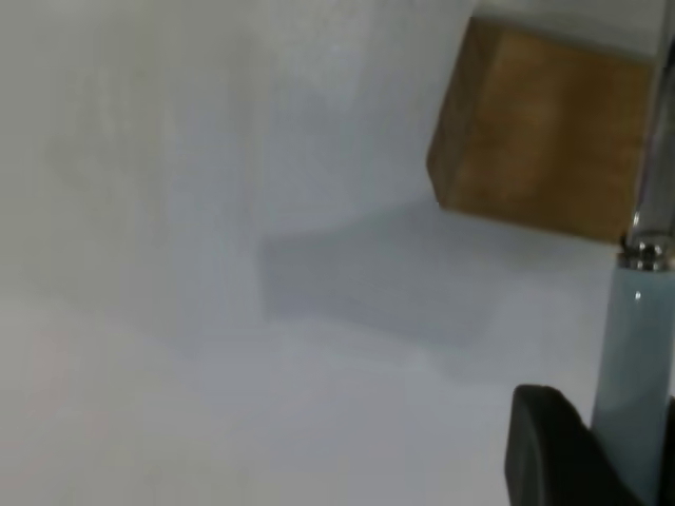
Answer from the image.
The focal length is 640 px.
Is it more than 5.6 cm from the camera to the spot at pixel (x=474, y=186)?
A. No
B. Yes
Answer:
B
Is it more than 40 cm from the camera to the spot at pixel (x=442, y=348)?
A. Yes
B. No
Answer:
B
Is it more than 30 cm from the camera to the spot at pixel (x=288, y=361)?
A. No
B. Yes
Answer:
A
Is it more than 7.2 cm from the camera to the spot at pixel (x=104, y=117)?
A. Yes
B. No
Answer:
A
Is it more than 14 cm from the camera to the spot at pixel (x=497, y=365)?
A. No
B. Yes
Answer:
B
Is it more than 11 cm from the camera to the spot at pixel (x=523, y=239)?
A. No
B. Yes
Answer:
B
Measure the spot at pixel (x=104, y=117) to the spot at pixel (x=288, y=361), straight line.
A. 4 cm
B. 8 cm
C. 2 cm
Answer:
B
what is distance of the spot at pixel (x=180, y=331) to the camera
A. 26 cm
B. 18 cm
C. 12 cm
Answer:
B
